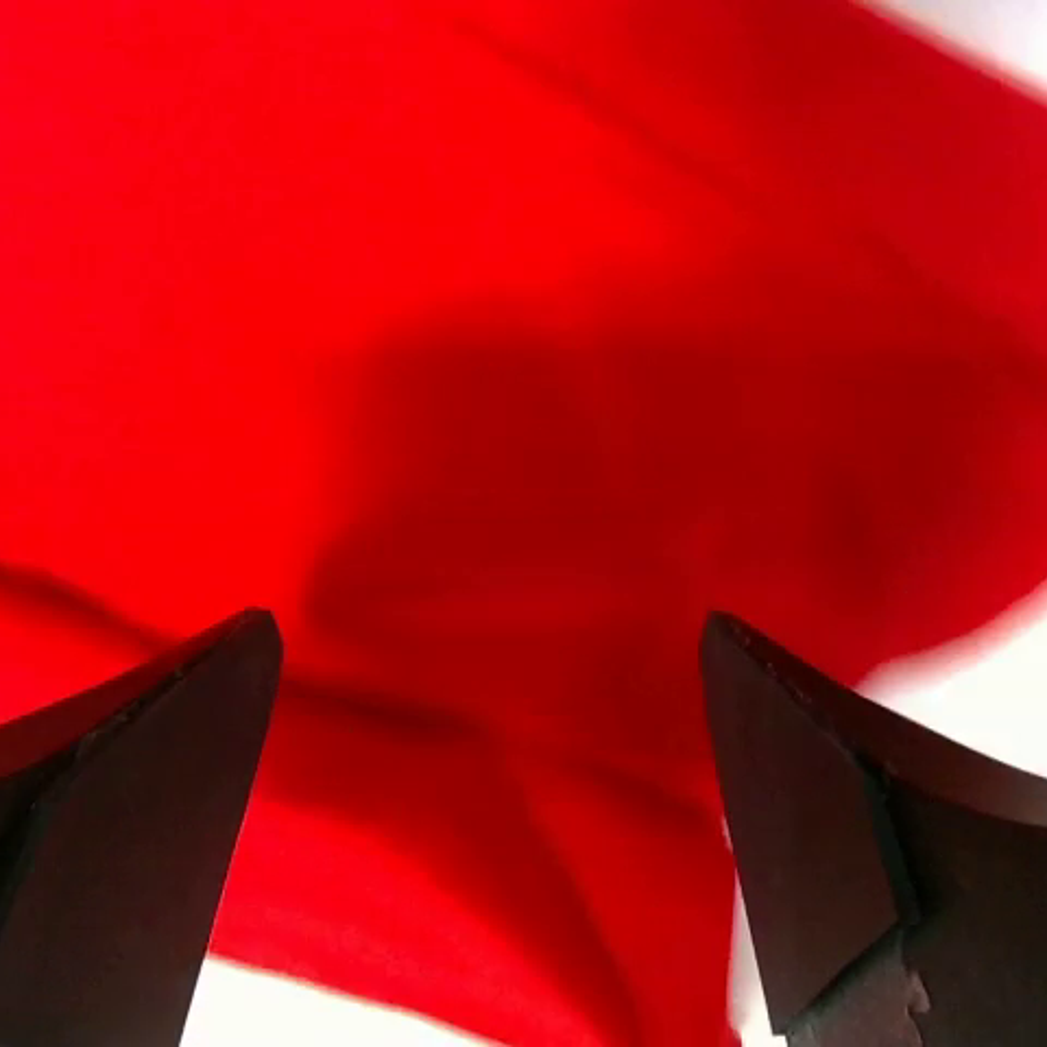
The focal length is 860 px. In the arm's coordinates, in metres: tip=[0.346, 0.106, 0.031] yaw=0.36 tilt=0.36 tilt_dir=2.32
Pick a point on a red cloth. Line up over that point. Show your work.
Red cloth: at (491, 339)
Going straight down, the gripper lands at: (504, 576)
Gap right in the picture ≈ -0.002 m
Gap up in the picture ≈ 0.048 m
Picture right, in the arm's axes = (cos(yaw), sin(yaw)) = (cos(0.36), sin(0.36)) = (0.936, 0.352)
Picture up, in the arm's axes = (-sin(yaw), cos(yaw)) = (-0.352, 0.936)
Move = gap right × picture right + gap up × picture up = -0.002 × (0.936, 0.352) + 0.048 × (-0.352, 0.936) = (-0.019, 0.044) m
Goal = tip + move = (0.346, 0.106) + (-0.019, 0.044) = (0.327, 0.150) m
Length of the move = √((-0.019)² + 0.044²) = 0.048 m
Lined up already (within 0.02 m)? 0.048 ≥ 0.02, so no
